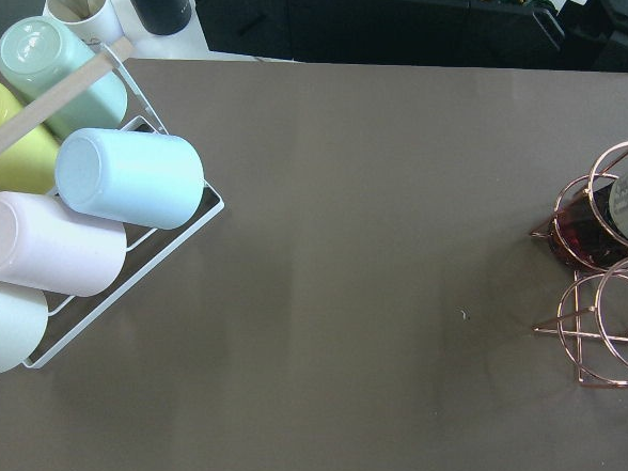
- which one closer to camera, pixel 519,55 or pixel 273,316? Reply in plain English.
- Between pixel 519,55 and pixel 273,316, the one closer to the camera is pixel 273,316.
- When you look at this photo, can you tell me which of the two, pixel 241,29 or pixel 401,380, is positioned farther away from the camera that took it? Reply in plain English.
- In terms of distance to the camera, between pixel 241,29 and pixel 401,380 the larger belongs to pixel 241,29.
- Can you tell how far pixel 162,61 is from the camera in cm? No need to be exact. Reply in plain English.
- The range from the camera to pixel 162,61 is 54 centimeters.
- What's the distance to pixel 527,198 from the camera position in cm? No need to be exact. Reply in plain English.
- Seen from the camera, pixel 527,198 lies at a depth of 48 centimeters.
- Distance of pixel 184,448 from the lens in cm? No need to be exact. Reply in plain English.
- The camera is separated from pixel 184,448 by 42 centimeters.
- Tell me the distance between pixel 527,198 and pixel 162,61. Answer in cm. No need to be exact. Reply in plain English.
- The vector from pixel 527,198 to pixel 162,61 has a length of 40 centimeters.
